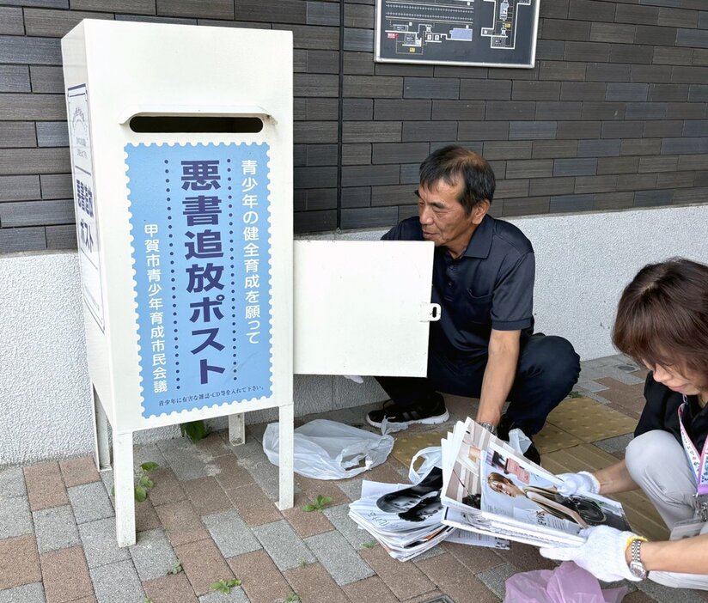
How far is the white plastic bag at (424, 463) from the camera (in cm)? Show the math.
Endpoints: (408, 475), (441, 451)
True span ≈ 17.2 cm
Apparent span = sqrt((441 - 408)^2 + (475 - 451)^2) = 41 px
Focal length ≈ 690 px
Depth = focal length * true span / apparent span = 690 * 17.2 / 41 = 289.5 cm
